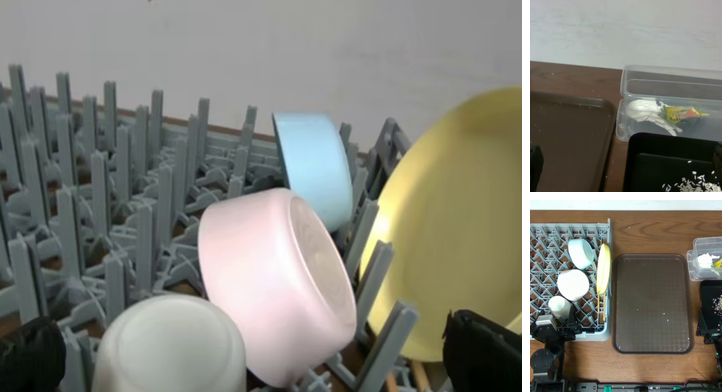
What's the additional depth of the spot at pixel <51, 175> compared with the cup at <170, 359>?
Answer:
0.25 m.
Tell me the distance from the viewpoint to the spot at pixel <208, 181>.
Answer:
0.45 m.
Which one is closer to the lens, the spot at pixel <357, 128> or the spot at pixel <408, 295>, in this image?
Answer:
The spot at pixel <408, 295>.
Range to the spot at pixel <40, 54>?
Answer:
0.57 m.
